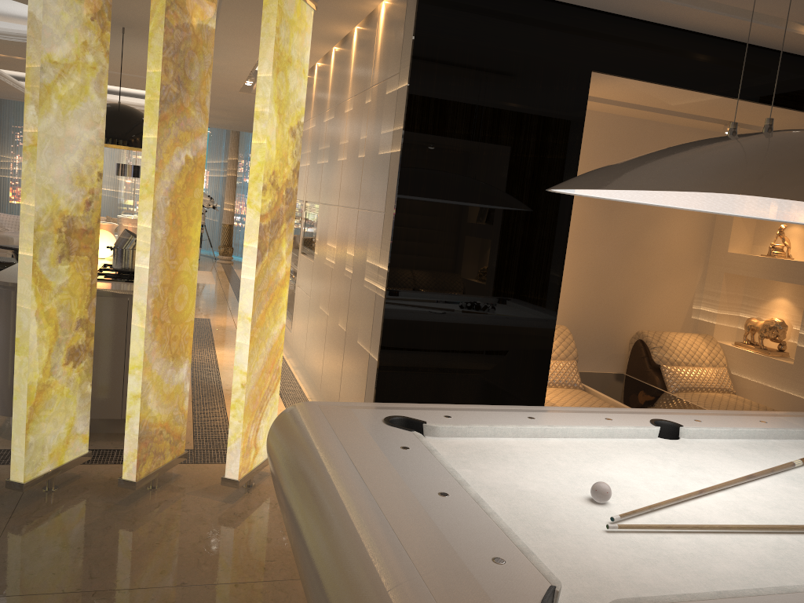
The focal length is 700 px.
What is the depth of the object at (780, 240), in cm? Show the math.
Opposite edges: (783, 224), (783, 258)
True span ≈ 24.8 cm
Span in the image = 258 - 224 = 34 px
Distance = focal length · true span / span in the image = 700 · 24.8 / 34 = 510.6 cm
